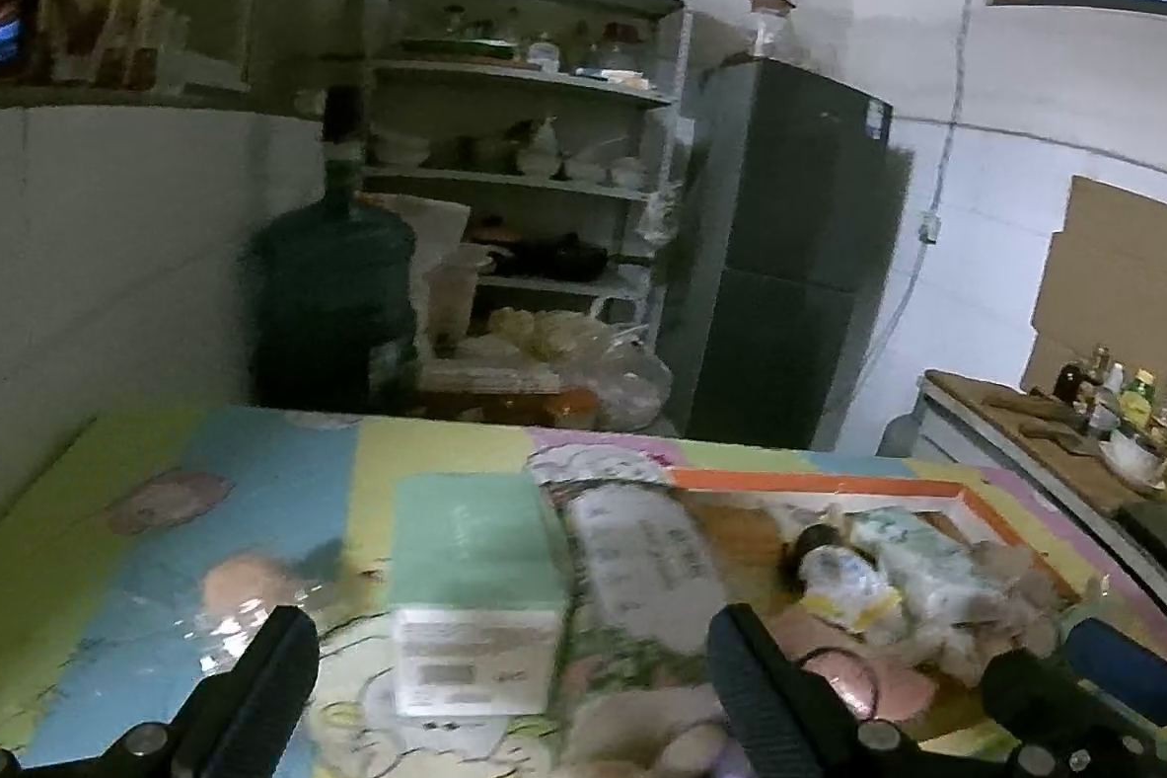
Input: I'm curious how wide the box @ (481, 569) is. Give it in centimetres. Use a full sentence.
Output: In reality, the box @ (481, 569) is 6 cm wide.
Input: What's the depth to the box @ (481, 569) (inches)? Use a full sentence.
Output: The camera sees the box @ (481, 569) at a depth of 9 in.
